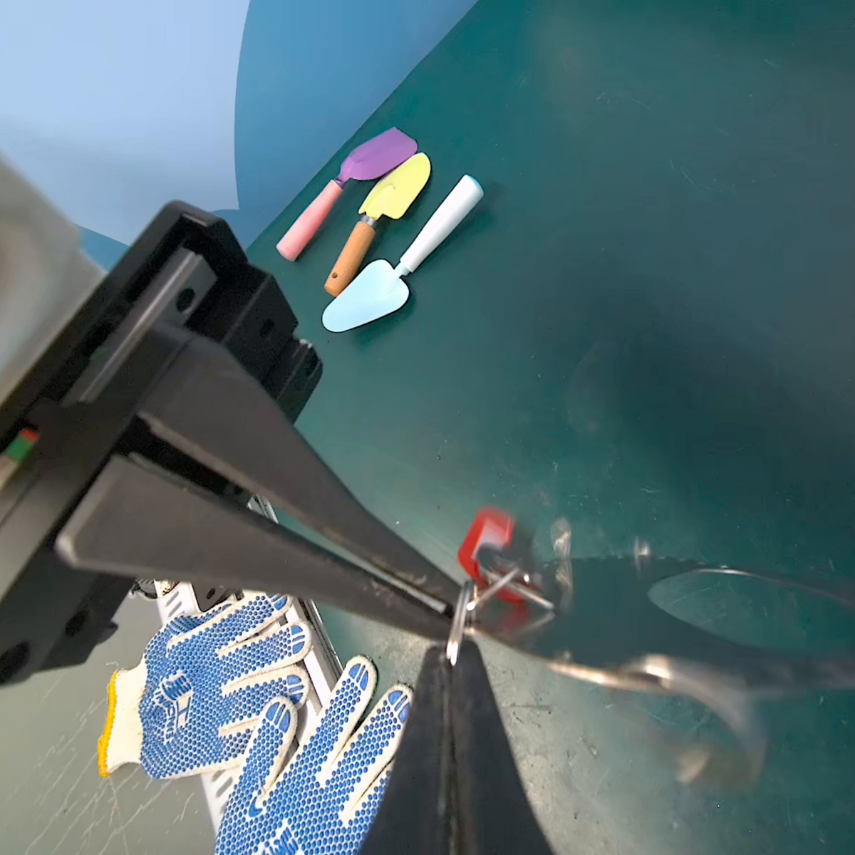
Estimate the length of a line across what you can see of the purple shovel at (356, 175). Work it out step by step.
Real span ≈ 20.0 cm
Opposite edges: (276, 247), (404, 134)
Span in pixels = √((404 - 276)² + (247 - 134)²) = 171 px
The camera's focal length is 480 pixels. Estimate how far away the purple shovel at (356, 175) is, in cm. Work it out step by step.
Distance from the camera = focal length · real span / span in pixels = 480 · 20.0 / 171 = 56.1 cm
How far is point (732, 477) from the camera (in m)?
0.308
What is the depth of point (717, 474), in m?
0.312
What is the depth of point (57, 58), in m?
0.479
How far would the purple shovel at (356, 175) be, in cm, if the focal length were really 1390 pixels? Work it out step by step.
Distance from the camera = focal length · real span / span in pixels = 1390 · 20.0 / 171 = 162.6 cm
